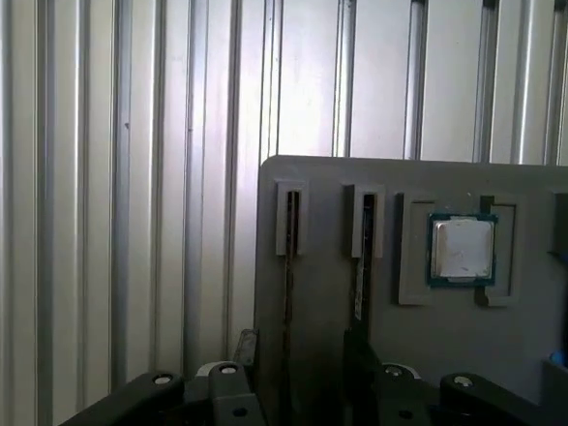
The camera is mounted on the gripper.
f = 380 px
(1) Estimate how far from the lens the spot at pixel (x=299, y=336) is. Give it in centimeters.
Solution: 20.4 cm.
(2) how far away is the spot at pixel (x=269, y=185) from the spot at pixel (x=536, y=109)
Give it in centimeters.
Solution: Somewhere around 15.5 cm.
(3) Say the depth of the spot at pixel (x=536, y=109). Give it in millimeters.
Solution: I'd say 215 mm.
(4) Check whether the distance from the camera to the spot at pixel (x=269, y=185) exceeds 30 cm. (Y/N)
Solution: N
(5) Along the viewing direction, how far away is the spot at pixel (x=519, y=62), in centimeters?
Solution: The camera is 21.4 cm from the spot at pixel (x=519, y=62).
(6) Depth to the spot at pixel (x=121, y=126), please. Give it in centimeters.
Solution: Roughly 20.4 cm from the viewpoint.
